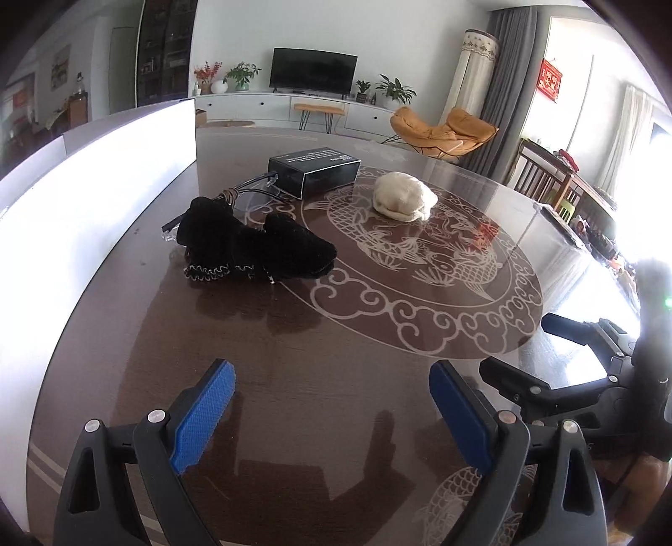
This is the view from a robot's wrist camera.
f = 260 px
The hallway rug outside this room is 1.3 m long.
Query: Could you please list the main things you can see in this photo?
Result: Black fuzzy item, black box, cream-coloured bundle, television, plants, orange chair, gripper jaws
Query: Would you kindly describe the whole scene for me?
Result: A gripper with blue pads reaches over a glossy surface holding a black fuzzy item, a black box with cables and a cream-coloured bundle. Behind it is a bright living room with a television on a white cabinet, potted plants and an orange lounge chair. Part of a second dark gripper is visible on the right.
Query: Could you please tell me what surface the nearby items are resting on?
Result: They are resting on a shiny brown tabletop with a decorative circular pattern.
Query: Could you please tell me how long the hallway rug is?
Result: 1.3 m
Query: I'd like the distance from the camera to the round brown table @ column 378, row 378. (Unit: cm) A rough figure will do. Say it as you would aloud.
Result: fourteen centimetres
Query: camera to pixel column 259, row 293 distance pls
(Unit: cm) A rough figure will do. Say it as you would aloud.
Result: sixteen centimetres
